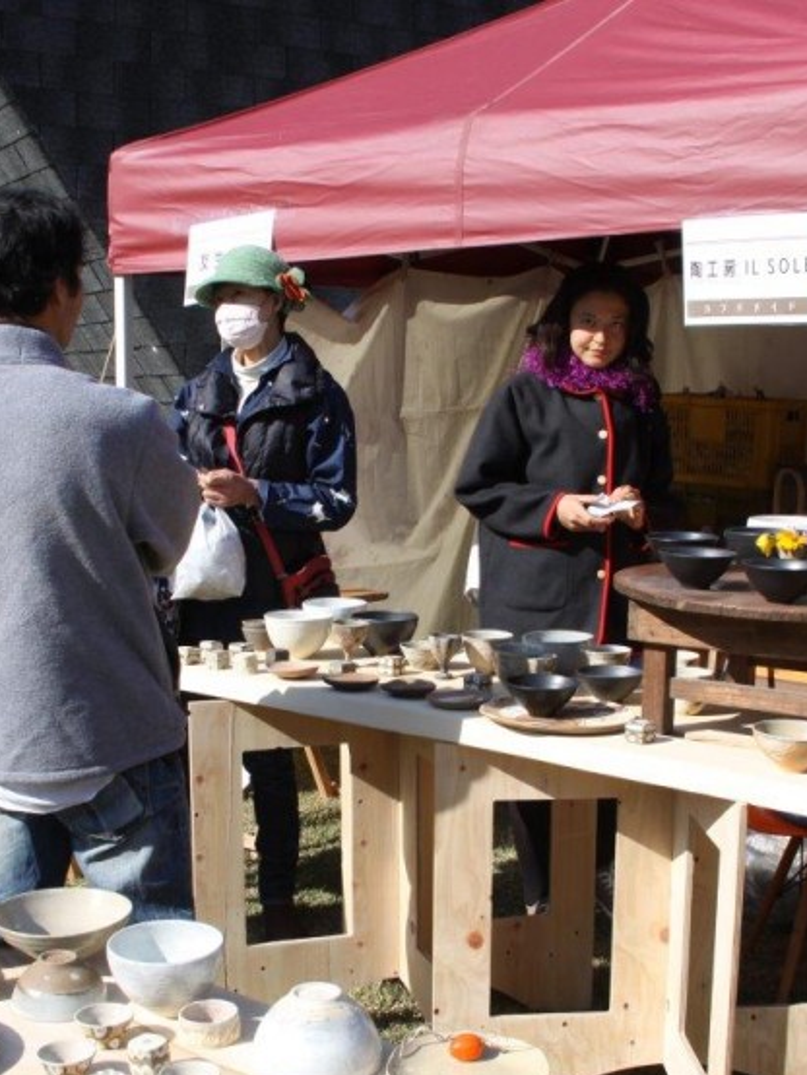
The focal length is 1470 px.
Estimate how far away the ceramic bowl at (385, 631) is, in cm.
339.3
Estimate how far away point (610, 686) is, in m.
2.844
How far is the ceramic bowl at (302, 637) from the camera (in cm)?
329.9
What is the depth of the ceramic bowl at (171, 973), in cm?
185.1
